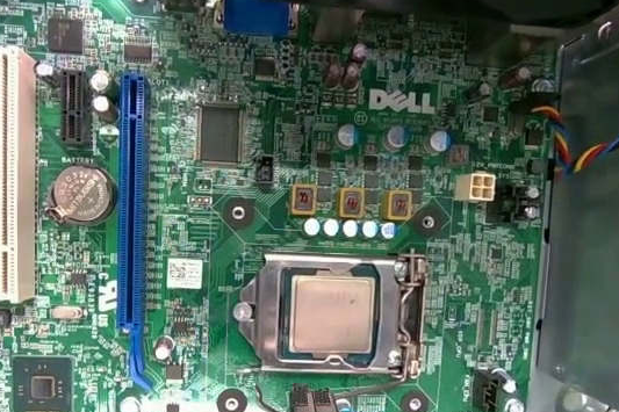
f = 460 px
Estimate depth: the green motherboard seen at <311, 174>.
0.178 m
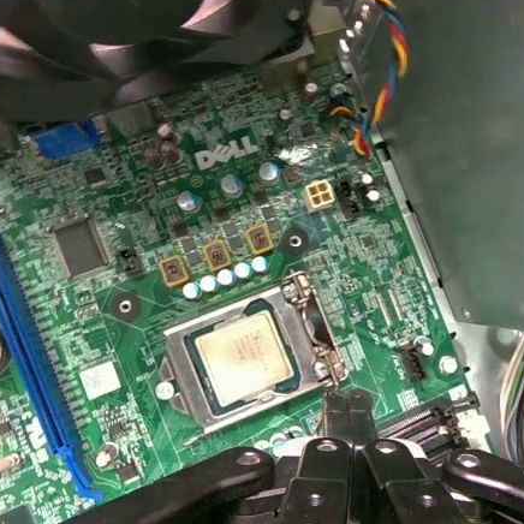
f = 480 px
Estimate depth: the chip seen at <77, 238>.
0.193 m
